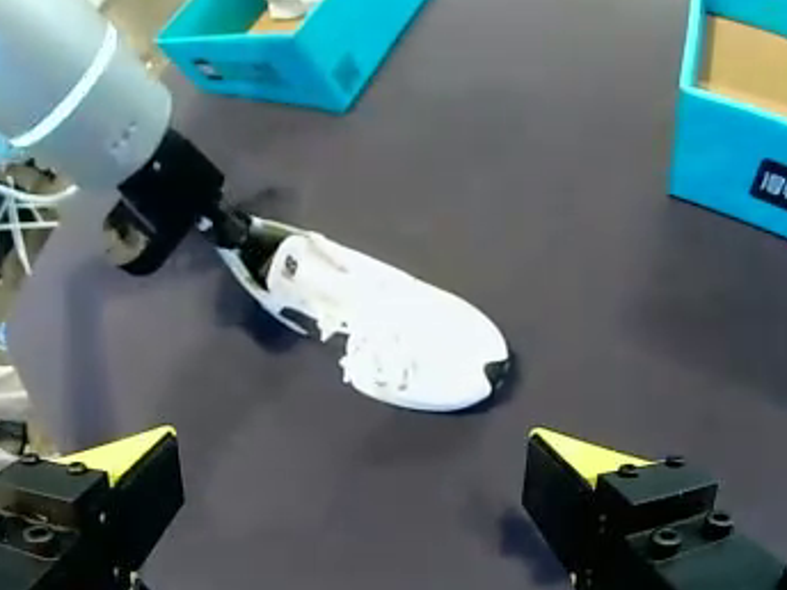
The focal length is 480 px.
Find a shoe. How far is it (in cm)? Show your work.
Position in the image: (422, 351)
Edges: (341, 366), (387, 266)
Size in the image = sqrt((387 - 341)^2 + (366 - 266)^2) = 110 px
Physical size ≈ 8.9 cm
Distance from the camera = focal length * physical size / size in the image = 480 * 8.9 / 110 = 38.8 cm
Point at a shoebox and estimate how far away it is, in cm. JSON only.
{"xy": [314, 60], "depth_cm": 54.3}
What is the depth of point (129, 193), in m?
0.33
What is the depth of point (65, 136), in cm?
24.2
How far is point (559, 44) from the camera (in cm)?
51.2
